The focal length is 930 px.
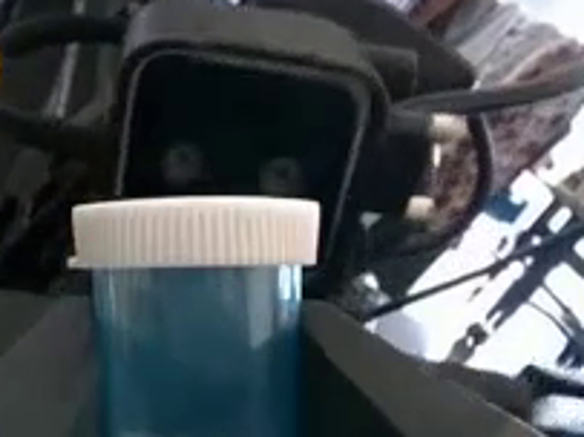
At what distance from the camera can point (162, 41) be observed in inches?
6.91

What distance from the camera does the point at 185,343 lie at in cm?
9.4

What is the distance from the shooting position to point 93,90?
345 mm

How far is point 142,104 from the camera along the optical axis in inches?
7.04

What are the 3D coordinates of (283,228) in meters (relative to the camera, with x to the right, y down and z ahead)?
(-0.001, 0.001, 0.097)

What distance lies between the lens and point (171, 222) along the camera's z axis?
0.094 meters

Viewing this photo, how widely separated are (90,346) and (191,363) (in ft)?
0.034

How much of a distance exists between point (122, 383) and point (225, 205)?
21 millimetres

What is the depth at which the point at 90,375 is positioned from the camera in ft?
0.287

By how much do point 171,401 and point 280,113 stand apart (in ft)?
0.316

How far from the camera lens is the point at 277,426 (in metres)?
0.096

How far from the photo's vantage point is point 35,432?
2.80 inches

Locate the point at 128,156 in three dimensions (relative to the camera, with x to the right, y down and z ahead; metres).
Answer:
(-0.033, -0.012, 0.184)

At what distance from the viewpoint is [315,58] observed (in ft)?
0.591

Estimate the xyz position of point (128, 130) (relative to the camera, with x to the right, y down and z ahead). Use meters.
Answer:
(-0.033, -0.017, 0.182)
